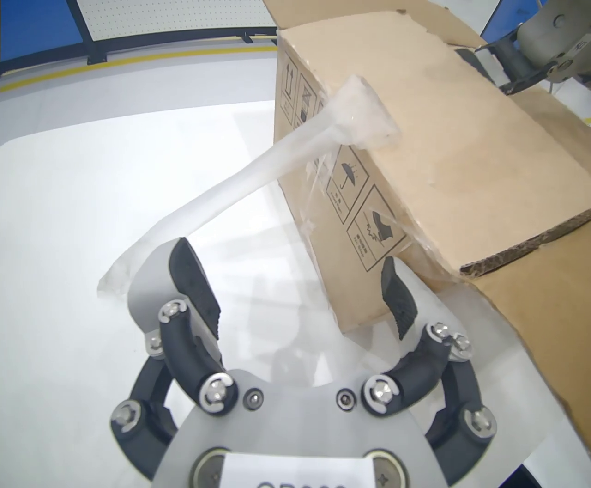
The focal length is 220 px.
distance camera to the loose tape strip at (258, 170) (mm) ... 133
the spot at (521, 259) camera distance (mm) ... 91
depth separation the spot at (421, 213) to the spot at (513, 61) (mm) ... 50
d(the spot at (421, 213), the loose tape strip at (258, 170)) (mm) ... 92
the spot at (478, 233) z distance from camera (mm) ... 96
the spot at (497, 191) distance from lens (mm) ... 110
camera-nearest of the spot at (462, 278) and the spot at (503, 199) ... spot at (462, 278)
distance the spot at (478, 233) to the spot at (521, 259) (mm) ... 21
